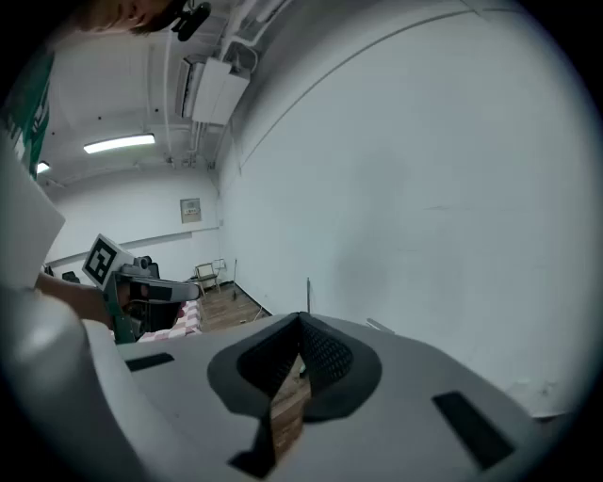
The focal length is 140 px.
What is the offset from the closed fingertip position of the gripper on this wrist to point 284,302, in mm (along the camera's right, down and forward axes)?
(-172, 566, 1336)

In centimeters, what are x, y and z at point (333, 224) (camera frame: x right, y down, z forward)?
(18.8, -11.6, 81.7)

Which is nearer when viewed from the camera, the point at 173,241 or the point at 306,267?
the point at 306,267

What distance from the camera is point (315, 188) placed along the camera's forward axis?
34.30 inches

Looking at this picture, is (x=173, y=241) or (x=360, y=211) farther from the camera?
(x=173, y=241)

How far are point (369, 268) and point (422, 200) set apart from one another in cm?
40.3

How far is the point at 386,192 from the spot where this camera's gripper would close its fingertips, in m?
0.660

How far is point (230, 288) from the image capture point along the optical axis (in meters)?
2.941

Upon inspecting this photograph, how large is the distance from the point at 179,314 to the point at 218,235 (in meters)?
3.437

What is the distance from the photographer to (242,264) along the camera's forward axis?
2.292m

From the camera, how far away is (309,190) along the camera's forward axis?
91.2 cm

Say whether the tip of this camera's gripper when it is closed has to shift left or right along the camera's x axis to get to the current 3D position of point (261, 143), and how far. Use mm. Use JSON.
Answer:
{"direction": "left", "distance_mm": 405}

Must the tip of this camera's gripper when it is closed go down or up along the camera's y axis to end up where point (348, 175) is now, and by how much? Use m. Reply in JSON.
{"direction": "up", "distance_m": 0.415}

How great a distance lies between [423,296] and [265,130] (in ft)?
5.848

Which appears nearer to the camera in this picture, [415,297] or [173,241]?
[415,297]

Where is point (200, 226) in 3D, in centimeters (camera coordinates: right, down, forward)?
(-229.2, -41.1, 283.8)

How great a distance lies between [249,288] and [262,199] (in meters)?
1.593

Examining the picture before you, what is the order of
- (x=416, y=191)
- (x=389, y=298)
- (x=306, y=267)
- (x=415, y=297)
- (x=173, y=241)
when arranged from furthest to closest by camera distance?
(x=173, y=241)
(x=306, y=267)
(x=389, y=298)
(x=415, y=297)
(x=416, y=191)

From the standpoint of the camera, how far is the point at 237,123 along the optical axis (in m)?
1.657

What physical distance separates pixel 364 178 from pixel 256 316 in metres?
2.044

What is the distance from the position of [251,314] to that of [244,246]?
1025mm

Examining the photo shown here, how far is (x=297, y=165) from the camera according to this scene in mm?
953

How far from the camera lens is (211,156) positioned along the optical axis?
254.3cm

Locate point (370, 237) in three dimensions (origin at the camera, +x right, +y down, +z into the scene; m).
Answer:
(0.342, -0.033, 0.656)

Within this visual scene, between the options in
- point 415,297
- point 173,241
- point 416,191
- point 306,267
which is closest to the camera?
point 416,191

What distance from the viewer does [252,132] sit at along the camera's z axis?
1391mm

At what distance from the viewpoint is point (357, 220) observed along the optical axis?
0.697 m
